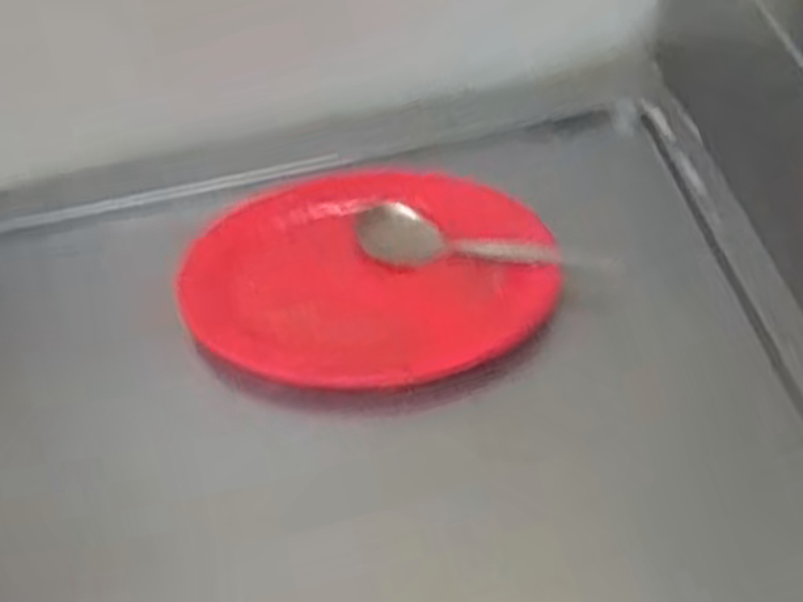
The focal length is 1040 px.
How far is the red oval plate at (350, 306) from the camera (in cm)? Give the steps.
Edges: (175, 280), (563, 280)
True span across the line of sight ≈ 30.1 cm
Span in the image = 563 - 175 = 388 px
Distance = focal length * true span / span in the image = 1040 * 30.1 / 388 = 80.7 cm
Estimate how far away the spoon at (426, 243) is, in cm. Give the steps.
Edges: (363, 207), (613, 272)
True span across the line of sight ≈ 20.0 cm
Span in the image = sqrt((613 - 363)^2 + (272 - 207)^2) = 258 px
Distance = focal length * true span / span in the image = 1040 * 20.0 / 258 = 80.6 cm
